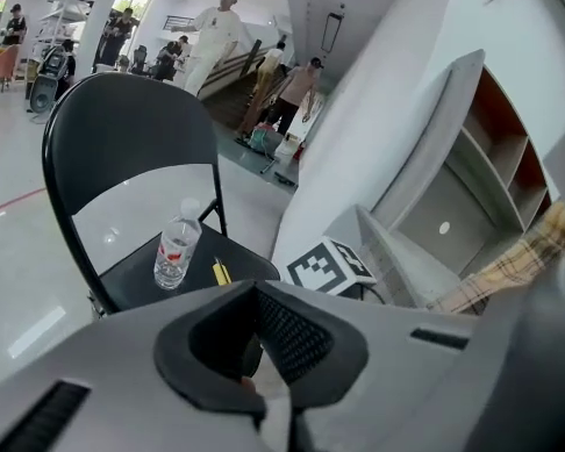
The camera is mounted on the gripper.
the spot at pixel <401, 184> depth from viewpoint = 0.46 m
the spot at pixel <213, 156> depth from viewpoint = 0.46 m
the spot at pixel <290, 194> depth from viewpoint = 1.67 m
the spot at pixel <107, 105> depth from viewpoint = 0.14 m
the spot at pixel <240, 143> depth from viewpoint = 2.38 m
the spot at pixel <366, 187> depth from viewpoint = 0.52 m
